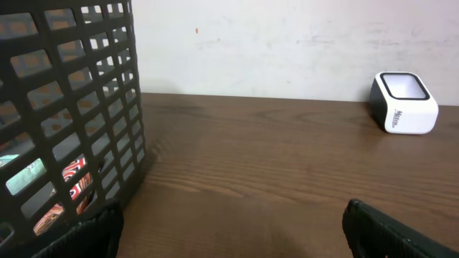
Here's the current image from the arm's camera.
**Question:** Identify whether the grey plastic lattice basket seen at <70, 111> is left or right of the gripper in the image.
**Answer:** Going by the photo, left.

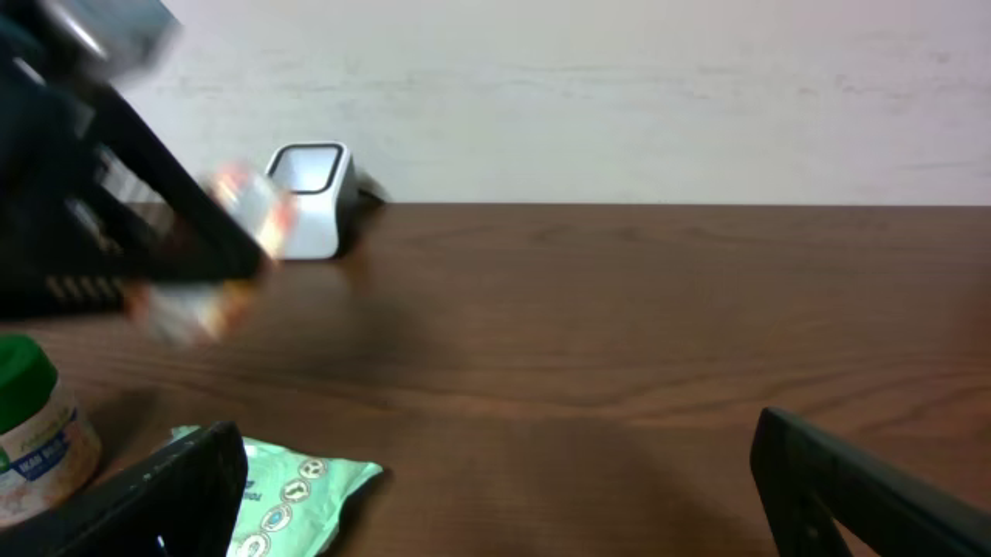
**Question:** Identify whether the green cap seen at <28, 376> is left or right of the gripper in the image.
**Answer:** Going by the photo, left.

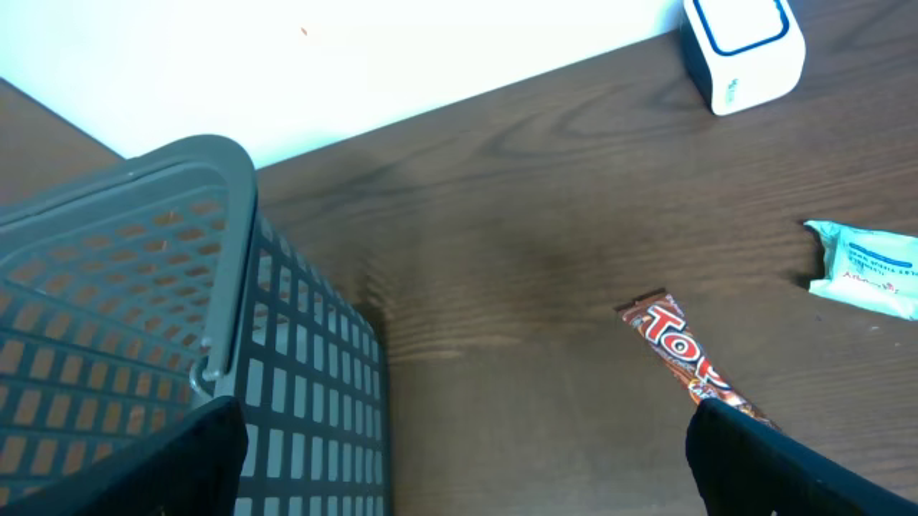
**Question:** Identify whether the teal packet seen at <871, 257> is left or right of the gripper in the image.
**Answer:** Going by the photo, right.

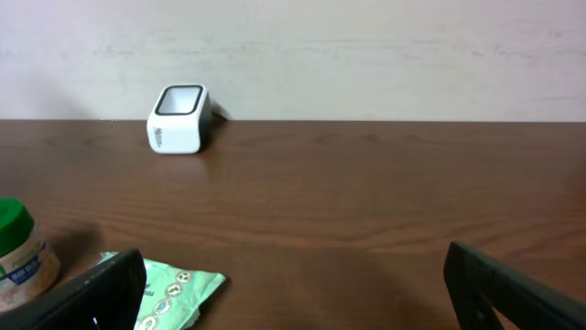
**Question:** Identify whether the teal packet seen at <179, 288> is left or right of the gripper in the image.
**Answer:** Going by the photo, left.

